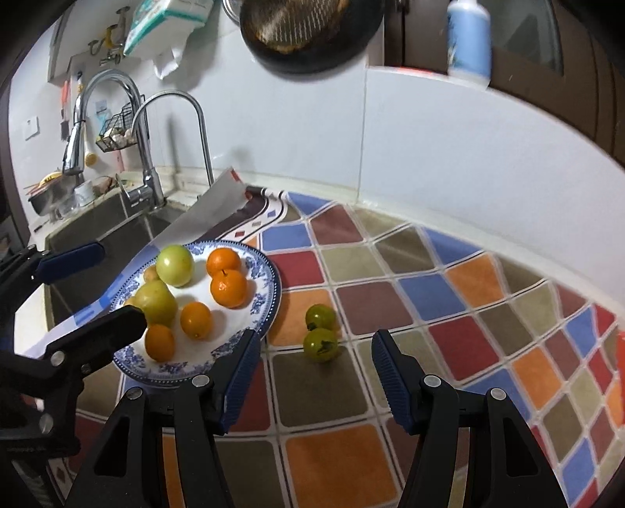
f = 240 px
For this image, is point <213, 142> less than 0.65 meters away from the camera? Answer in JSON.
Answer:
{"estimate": true}
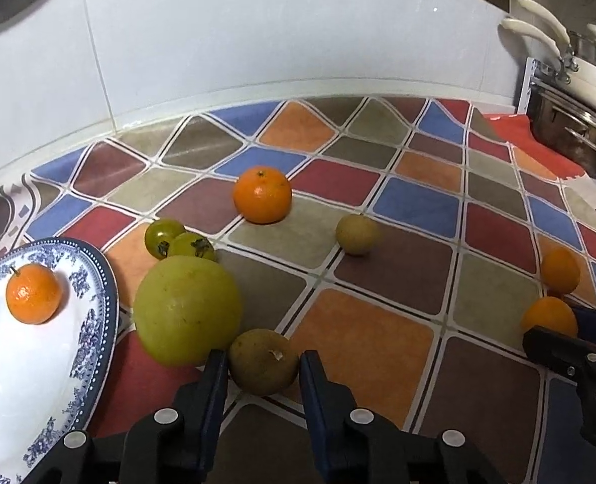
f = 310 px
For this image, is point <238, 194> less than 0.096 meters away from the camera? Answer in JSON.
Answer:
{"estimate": false}
